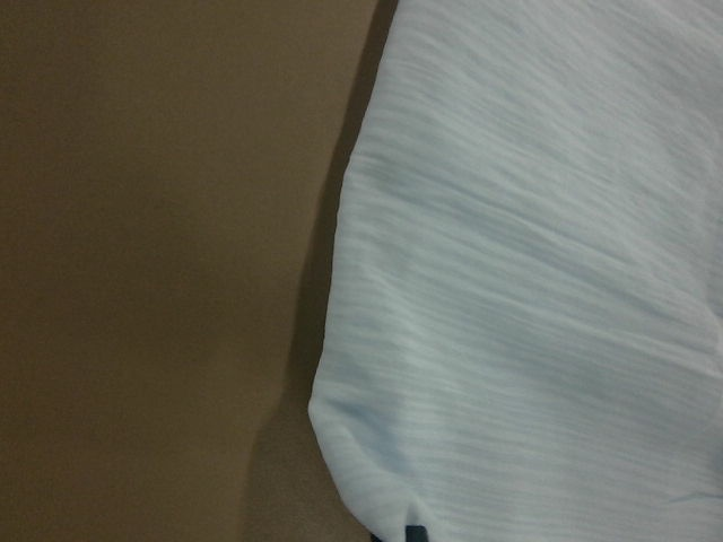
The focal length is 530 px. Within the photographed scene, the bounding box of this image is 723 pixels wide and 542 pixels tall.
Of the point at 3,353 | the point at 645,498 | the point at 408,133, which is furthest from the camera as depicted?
the point at 645,498

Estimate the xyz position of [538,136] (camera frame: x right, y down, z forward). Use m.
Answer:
(0.067, -0.053, 0.200)

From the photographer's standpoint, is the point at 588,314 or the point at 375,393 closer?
the point at 375,393

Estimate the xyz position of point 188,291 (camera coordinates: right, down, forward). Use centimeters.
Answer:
(-5.7, 0.6, 17.3)

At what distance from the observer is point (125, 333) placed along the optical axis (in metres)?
0.169

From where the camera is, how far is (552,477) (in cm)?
20.2

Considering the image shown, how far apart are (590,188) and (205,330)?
0.505 feet

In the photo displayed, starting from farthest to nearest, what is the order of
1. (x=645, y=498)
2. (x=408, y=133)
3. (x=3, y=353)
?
(x=645, y=498) → (x=408, y=133) → (x=3, y=353)

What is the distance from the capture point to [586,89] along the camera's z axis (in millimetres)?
207

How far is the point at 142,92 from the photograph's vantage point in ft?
0.556

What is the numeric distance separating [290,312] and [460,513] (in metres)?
0.096

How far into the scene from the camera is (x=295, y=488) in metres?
0.182

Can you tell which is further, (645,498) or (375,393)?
(645,498)

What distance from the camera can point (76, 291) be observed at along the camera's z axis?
6.51 inches

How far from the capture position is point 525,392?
0.199 metres

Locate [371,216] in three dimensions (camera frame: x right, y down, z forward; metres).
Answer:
(0.003, -0.020, 0.184)

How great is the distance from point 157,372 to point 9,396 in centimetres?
4.4

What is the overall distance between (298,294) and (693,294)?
0.163 meters

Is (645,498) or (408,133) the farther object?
(645,498)

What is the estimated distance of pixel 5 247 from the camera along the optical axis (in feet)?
0.527

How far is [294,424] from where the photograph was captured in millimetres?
182

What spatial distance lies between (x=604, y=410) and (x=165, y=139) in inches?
7.51

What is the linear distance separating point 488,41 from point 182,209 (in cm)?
12.8
